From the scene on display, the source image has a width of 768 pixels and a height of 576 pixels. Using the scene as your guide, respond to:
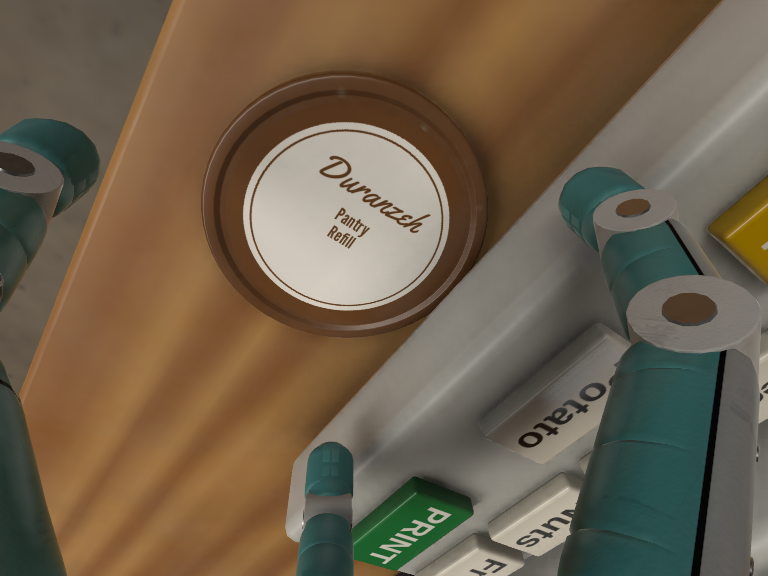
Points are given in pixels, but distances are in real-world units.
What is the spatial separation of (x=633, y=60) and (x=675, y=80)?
31 millimetres

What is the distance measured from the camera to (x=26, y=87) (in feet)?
3.110

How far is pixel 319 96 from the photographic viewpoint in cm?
15.3

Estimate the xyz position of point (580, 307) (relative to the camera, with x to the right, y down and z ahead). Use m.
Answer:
(0.064, 0.006, 0.144)

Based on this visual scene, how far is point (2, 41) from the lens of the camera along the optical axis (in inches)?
35.42

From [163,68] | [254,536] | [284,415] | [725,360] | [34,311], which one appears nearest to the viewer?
[725,360]

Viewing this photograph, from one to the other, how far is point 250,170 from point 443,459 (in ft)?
0.459

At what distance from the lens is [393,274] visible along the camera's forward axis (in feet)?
0.639

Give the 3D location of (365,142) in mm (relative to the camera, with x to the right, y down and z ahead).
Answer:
(-7, -54, 162)

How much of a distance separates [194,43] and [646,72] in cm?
16.1

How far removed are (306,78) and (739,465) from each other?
0.150m

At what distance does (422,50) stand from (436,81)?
0.037ft

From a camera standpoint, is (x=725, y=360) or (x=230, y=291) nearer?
(x=725, y=360)

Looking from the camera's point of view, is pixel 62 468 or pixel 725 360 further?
pixel 62 468

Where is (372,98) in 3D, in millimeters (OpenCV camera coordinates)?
(-4, -67, 155)

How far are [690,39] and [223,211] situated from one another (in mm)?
171

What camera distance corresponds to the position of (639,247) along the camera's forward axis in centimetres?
8.5

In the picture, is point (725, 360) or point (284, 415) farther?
point (284, 415)

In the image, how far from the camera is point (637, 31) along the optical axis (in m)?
0.154

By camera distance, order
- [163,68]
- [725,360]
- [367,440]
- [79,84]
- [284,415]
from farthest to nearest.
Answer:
[79,84], [284,415], [367,440], [163,68], [725,360]

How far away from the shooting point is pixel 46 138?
0.093 meters

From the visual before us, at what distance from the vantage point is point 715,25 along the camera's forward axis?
13.2 centimetres

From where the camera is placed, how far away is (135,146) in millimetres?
166
